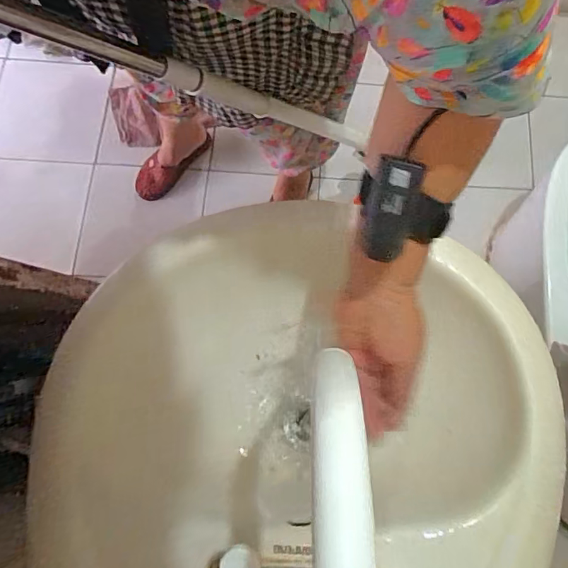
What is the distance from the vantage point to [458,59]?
0.728 ft

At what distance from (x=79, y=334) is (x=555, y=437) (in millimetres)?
469

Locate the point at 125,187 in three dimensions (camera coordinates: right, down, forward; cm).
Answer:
(-38.8, -26.0, 122.5)

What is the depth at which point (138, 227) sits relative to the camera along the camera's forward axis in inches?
46.92

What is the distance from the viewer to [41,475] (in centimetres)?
46.5

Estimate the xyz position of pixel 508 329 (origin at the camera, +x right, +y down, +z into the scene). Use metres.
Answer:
(0.232, 0.044, 0.445)

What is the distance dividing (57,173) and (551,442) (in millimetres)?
1290

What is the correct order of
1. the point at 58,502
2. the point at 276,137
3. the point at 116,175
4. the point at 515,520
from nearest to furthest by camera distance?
the point at 515,520, the point at 58,502, the point at 276,137, the point at 116,175

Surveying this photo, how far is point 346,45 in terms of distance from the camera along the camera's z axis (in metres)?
0.440

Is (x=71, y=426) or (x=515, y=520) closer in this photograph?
(x=515, y=520)

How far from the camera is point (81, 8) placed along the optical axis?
1.288 feet

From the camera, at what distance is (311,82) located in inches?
21.32

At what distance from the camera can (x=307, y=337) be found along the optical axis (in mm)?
574

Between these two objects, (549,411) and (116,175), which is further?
(116,175)

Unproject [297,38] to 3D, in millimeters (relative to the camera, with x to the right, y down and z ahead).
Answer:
(16, -258, 449)

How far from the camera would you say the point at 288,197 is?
112.0cm

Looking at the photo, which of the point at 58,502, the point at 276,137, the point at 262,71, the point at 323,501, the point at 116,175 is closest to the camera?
the point at 323,501

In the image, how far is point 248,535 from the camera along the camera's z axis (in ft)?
1.392

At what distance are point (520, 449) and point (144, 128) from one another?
1.147 meters

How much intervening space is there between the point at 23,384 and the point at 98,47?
34.09 inches

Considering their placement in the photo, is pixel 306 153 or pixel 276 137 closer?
pixel 276 137

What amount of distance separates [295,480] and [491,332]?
0.268 metres

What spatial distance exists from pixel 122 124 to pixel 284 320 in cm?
93.1
